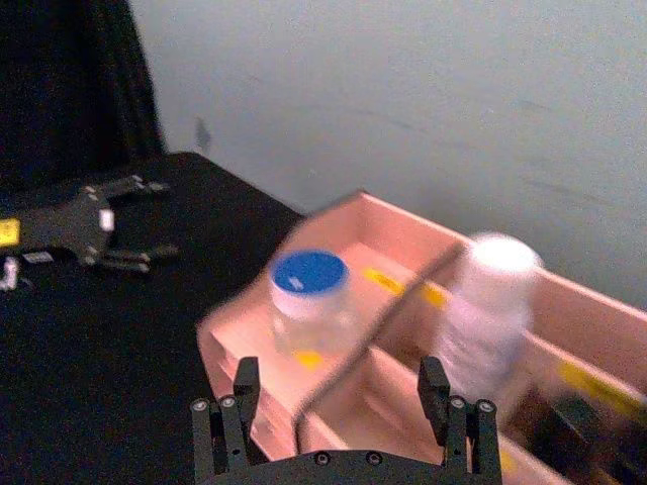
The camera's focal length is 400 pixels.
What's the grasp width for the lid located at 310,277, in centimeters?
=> Close to 4.7 centimeters.
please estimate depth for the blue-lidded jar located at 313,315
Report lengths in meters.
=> Its depth is about 0.249 meters.
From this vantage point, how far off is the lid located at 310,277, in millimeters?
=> 253 millimeters or so.
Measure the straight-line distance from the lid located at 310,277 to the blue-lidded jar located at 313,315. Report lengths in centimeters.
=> About 2.4 centimeters.
